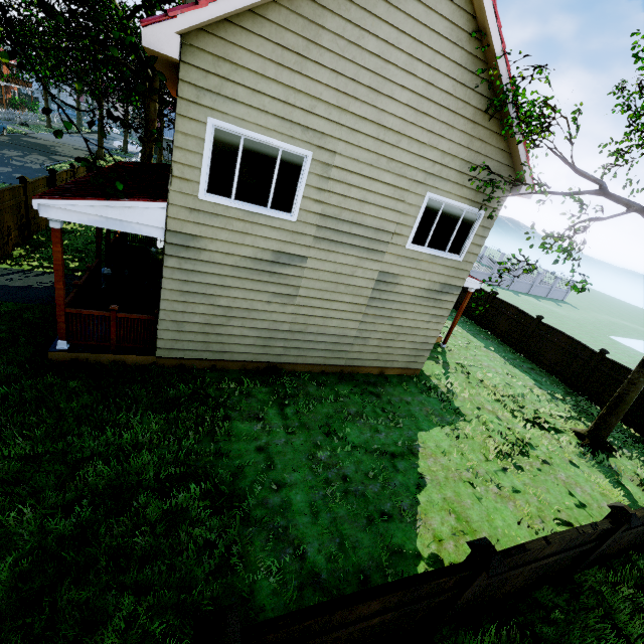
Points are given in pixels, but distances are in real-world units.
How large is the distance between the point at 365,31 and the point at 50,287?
1043cm

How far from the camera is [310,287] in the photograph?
7.94 meters

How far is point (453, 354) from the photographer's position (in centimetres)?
1345

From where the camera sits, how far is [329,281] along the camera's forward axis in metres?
8.05

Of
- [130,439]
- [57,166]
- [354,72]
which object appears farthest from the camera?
[57,166]

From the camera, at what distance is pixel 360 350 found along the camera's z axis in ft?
31.2

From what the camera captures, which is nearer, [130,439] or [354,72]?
[130,439]

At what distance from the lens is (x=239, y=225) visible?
6.70 metres

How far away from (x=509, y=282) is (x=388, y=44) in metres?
34.1

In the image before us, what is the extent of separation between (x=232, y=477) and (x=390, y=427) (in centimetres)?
412

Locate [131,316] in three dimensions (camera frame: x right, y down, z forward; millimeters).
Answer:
(-4173, -121, 7047)

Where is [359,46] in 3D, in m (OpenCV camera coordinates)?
(0.69, -5.02, 5.87)

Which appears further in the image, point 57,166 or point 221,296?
point 57,166

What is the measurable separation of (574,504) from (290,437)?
6832 millimetres

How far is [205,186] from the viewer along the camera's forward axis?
20.3ft

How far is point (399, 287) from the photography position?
886 cm

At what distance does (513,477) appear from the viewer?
776cm

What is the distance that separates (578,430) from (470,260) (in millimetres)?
6755

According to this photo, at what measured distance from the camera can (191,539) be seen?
4.55 m

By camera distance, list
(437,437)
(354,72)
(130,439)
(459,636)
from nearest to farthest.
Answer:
(459,636), (130,439), (354,72), (437,437)

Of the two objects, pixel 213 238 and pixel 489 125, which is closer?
pixel 213 238

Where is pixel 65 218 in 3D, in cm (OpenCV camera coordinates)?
(-455, -183, 572)

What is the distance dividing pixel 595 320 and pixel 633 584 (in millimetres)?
33147
